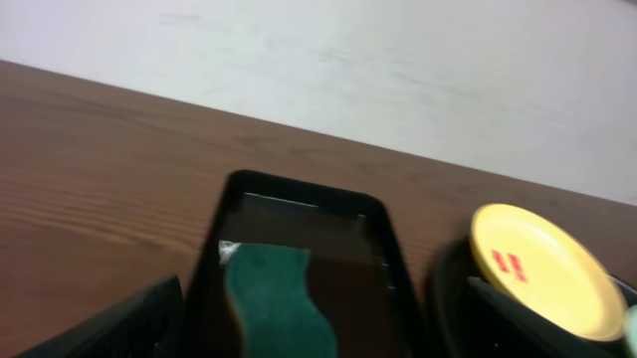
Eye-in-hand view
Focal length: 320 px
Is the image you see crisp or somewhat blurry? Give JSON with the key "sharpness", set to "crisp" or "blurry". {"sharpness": "blurry"}
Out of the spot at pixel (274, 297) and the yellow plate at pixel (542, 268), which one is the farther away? the yellow plate
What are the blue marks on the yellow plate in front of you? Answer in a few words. The marks are red, not blue.
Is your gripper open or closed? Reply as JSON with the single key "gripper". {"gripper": "open"}
